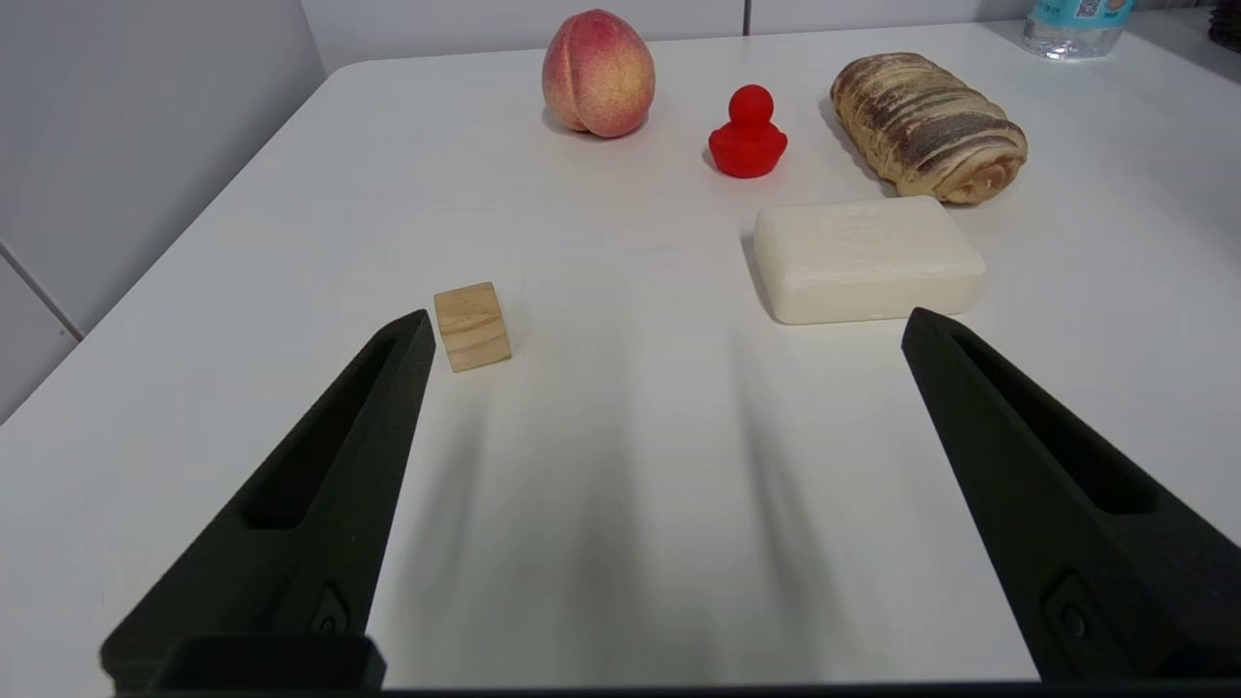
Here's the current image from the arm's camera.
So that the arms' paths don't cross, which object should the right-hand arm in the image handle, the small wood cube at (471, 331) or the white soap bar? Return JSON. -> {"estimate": "the white soap bar"}
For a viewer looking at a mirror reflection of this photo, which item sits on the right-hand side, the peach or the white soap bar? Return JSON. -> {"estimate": "the peach"}
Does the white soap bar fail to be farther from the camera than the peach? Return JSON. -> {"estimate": "yes"}
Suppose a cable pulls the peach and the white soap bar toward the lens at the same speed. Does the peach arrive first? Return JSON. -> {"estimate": "no"}
